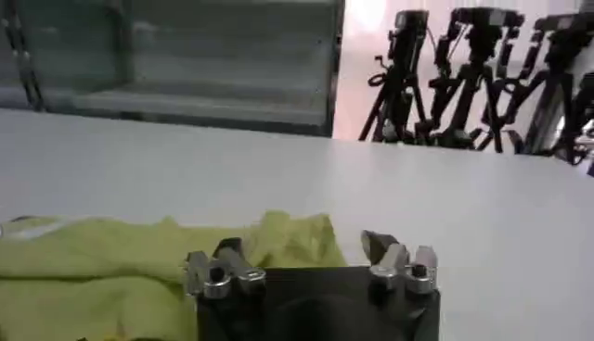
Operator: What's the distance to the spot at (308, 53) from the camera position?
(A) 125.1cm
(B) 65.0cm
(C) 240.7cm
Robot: (A)
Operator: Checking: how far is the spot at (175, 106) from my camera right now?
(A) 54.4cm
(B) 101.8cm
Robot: (B)
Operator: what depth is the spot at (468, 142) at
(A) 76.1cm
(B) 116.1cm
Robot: (B)
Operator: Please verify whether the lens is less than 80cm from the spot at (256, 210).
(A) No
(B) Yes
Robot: (B)
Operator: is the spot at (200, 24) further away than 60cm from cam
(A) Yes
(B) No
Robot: (A)
